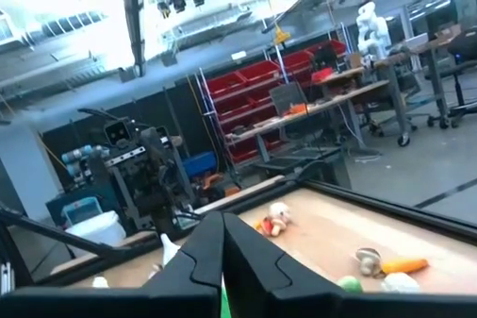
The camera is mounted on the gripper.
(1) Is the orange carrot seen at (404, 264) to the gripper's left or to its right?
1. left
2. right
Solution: 2
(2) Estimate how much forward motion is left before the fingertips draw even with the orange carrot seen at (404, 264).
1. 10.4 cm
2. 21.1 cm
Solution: 2
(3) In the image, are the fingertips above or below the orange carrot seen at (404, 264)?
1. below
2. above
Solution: 2
